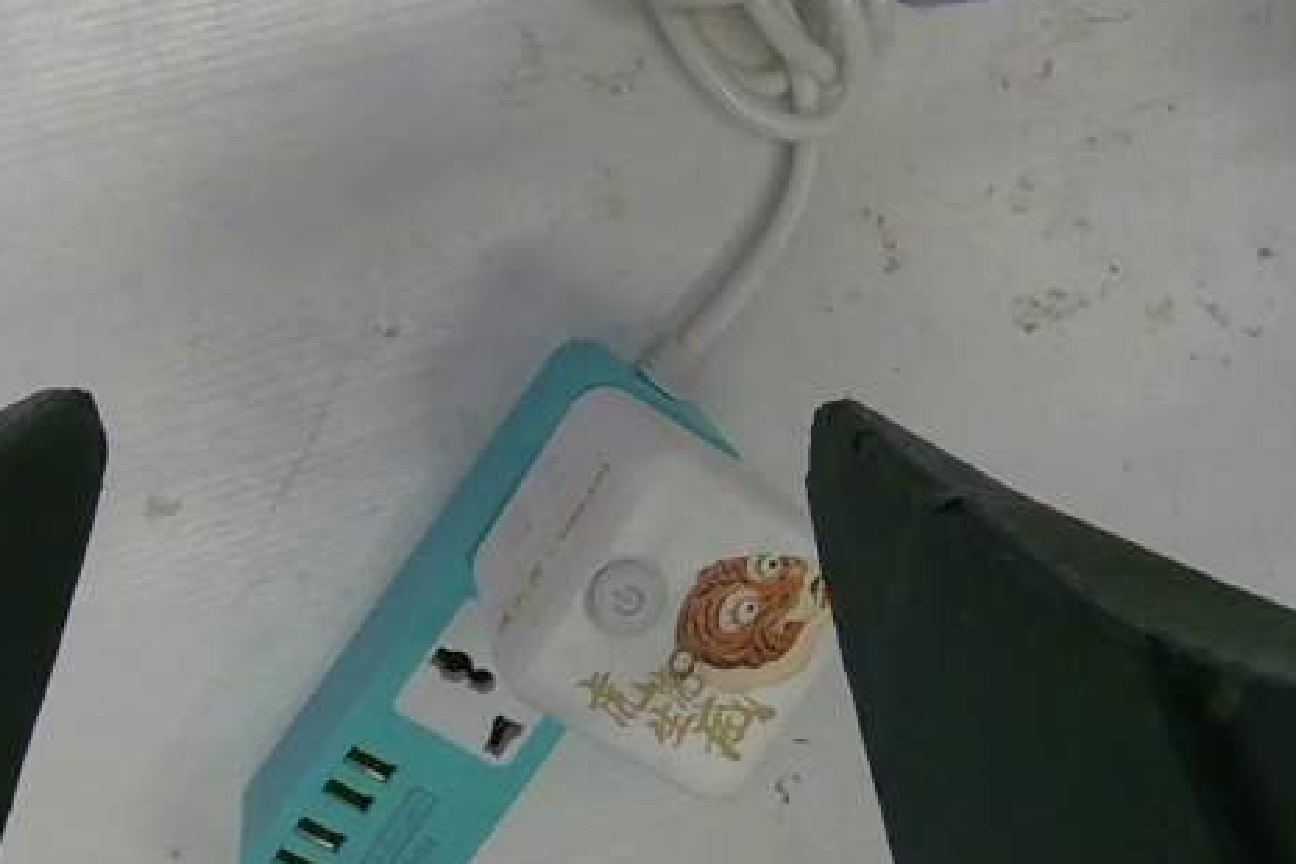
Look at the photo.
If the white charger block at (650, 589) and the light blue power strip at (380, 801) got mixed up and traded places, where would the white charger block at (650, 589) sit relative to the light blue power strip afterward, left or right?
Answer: left
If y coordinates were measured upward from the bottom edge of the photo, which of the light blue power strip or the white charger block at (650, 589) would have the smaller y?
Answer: the light blue power strip
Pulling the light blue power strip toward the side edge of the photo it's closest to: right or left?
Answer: left
